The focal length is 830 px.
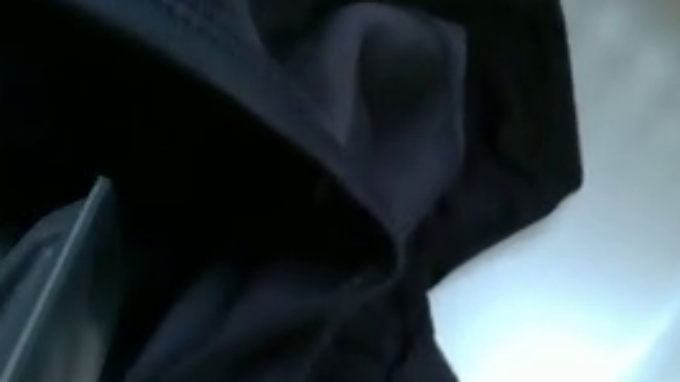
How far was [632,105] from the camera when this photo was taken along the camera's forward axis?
17.87 inches

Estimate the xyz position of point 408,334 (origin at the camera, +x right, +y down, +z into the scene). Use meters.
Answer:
(0.036, 0.075, 0.423)

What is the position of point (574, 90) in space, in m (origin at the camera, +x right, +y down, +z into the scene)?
(0.129, -0.055, 0.454)

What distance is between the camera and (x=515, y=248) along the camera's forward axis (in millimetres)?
459

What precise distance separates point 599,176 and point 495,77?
0.273 ft

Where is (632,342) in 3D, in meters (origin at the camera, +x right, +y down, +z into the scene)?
(0.167, 0.086, 0.457)

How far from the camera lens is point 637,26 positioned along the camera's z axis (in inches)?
17.57

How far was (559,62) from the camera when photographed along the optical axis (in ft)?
1.461

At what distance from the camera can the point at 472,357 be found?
1.511 ft

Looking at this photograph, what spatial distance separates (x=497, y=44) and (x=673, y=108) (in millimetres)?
104

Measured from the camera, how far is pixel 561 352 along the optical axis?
0.461m

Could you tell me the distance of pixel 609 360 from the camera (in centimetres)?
45.9

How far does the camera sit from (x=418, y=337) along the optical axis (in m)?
0.429

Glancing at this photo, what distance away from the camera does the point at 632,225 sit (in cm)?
45.8
